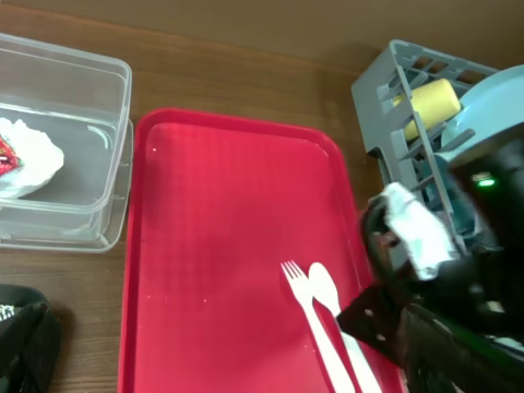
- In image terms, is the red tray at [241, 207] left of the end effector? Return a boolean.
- false
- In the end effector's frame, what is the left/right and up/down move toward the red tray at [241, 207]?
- right: 1.8 cm, down: 13.8 cm
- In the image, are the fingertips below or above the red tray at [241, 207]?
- below
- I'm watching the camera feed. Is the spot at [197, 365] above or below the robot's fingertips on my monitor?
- below
